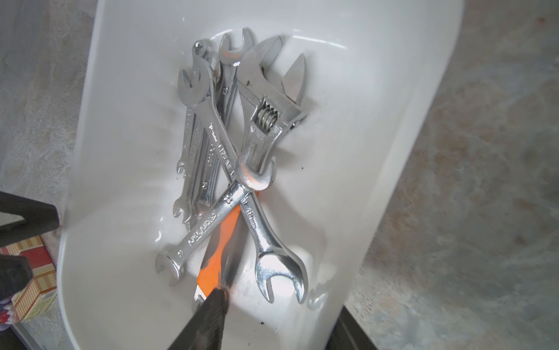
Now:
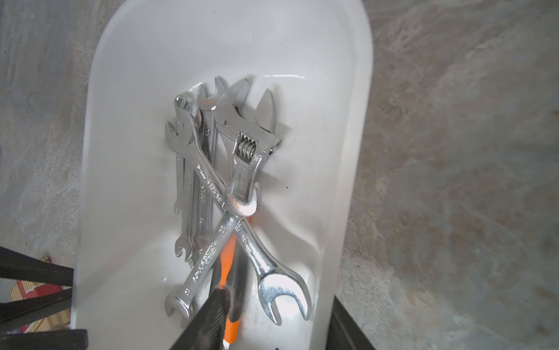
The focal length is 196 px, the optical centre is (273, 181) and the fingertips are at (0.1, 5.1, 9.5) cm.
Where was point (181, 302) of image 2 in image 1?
[172, 262]
